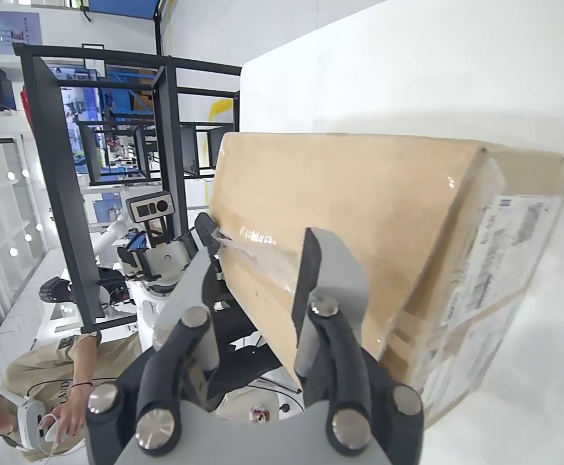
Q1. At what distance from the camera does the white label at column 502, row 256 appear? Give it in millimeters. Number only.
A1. 161

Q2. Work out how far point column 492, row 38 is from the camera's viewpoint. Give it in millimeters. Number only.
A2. 219

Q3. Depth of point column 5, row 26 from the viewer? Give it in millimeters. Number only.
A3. 2147

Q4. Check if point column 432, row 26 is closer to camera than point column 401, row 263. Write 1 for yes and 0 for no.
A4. 0

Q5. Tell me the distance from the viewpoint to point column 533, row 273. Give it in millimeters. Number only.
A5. 218

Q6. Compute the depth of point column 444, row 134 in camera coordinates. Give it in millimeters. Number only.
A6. 263

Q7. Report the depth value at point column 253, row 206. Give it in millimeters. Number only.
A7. 277

